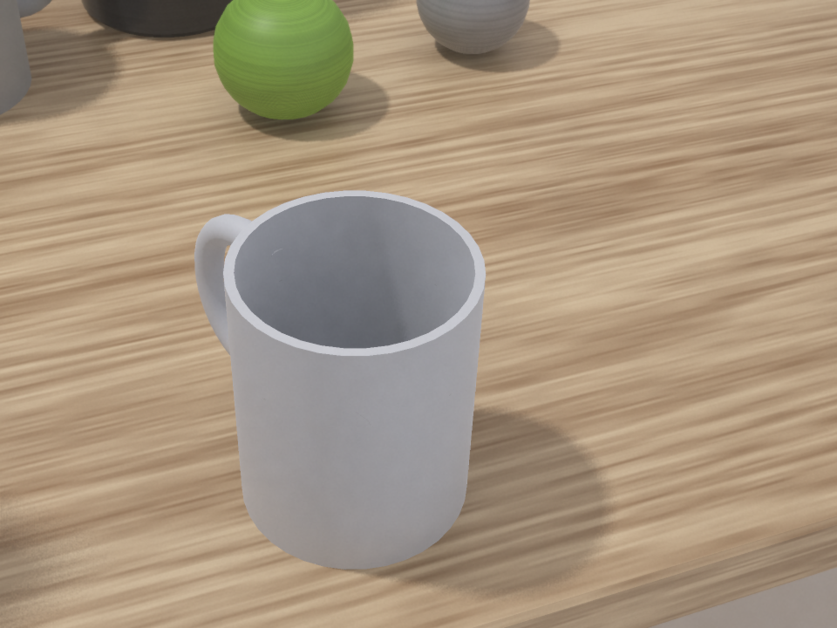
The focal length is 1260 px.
[request] How far is the mug at (348, 415) from where the picture was taken? Measure in inches.
[reply] 13.7 in
[request] From the mug at (348, 415), how far is the surface at (527, 535)? Measure in inches.
[reply] 3.6 in
[request] depth from camera for the surface at (527, 535)
Measure in inches.
[reply] 16.0 in
[request] please estimate depth for the surface at (277, 429)
Measure in inches.
[reply] 14.2 in
[request] Compare the depth of the surface at (396, 273) and the surface at (4, 326); which is closer to the camera?
[reply] The surface at (396, 273)
